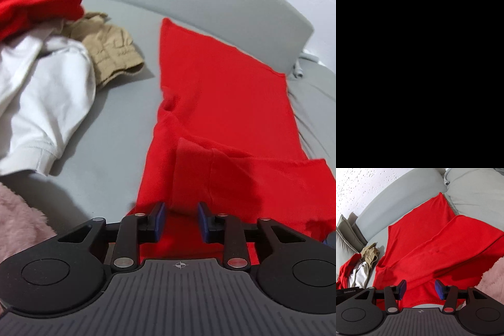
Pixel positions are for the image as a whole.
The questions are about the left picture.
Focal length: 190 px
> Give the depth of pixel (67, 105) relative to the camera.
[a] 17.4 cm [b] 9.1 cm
a
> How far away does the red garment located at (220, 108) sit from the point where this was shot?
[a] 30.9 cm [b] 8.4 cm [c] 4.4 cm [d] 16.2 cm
a
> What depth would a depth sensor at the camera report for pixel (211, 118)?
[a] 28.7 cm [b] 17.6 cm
a
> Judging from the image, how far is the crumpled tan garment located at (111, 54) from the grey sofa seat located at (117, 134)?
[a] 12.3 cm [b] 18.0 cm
a
